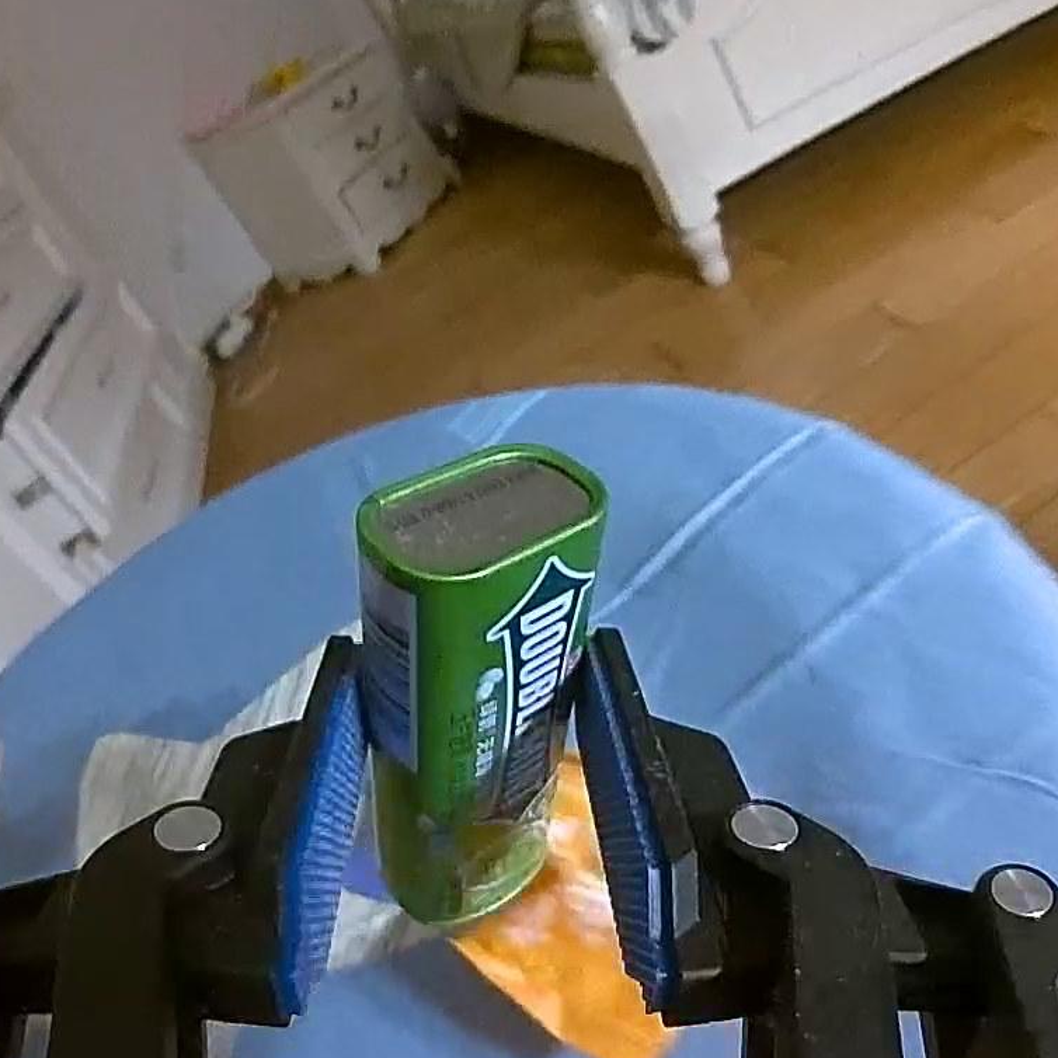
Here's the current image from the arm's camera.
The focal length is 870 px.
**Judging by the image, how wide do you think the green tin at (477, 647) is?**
It's about 1.1 in across.

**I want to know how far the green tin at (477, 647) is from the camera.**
4.0 in.

